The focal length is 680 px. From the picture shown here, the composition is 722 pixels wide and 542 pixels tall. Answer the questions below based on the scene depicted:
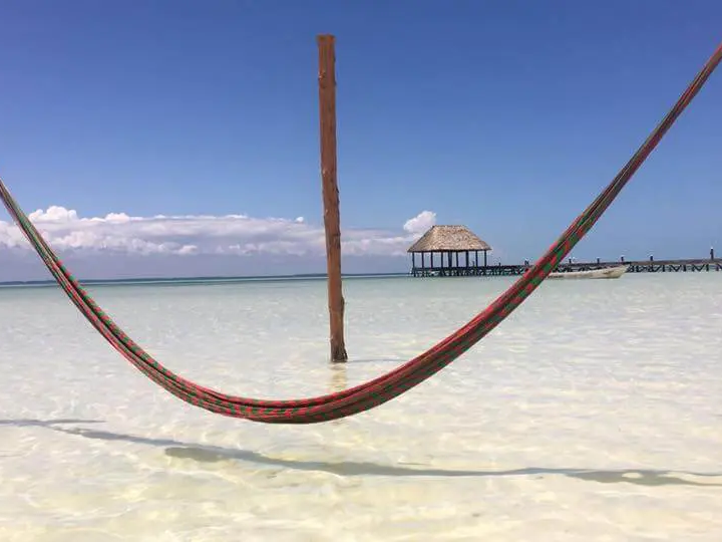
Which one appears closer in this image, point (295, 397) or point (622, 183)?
point (622, 183)

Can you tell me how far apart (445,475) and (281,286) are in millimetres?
46774

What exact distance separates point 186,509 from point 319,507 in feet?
1.95

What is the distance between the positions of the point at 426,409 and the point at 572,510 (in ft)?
7.36

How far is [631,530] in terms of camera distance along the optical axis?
2607 mm

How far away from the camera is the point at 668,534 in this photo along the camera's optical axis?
255 centimetres

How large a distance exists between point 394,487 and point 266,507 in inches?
24.5

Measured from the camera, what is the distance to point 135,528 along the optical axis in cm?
282

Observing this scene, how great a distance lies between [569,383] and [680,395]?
3.07ft

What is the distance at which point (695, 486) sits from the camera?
3.06 meters

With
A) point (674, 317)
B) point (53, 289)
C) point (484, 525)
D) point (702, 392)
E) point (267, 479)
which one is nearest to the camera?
point (484, 525)

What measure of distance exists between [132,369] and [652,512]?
6.02 metres

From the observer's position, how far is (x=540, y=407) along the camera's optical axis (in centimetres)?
493

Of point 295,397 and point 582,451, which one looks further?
point 295,397

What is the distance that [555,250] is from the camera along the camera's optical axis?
2.99 m

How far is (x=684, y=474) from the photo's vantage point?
10.7ft

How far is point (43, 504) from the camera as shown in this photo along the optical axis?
10.4ft

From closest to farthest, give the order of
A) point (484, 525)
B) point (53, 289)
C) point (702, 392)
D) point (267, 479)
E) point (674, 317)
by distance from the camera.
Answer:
point (484, 525)
point (267, 479)
point (702, 392)
point (674, 317)
point (53, 289)

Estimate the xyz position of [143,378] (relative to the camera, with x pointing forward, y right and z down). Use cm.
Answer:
(685, -218, 108)

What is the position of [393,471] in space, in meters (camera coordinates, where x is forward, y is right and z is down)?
(3.52, 0.17, 1.04)

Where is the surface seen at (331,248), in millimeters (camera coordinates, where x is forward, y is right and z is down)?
(7073, -307, -235)

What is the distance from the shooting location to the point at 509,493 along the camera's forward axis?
3.09 metres

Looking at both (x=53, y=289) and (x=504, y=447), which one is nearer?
(x=504, y=447)
